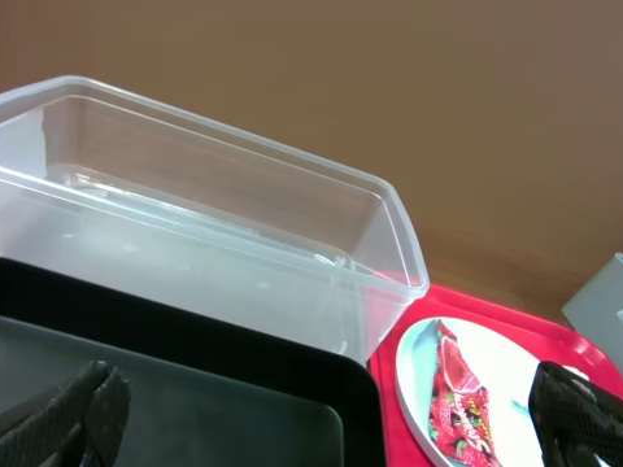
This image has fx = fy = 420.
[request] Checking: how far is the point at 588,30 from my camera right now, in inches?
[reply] 19.9in
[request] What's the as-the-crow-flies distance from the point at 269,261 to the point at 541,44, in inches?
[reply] 19.0in
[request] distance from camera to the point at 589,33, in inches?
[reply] 20.0in
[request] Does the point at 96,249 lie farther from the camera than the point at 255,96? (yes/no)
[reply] no
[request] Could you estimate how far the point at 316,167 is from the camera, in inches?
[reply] 16.1in
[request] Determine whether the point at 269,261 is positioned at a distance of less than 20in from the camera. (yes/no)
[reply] yes
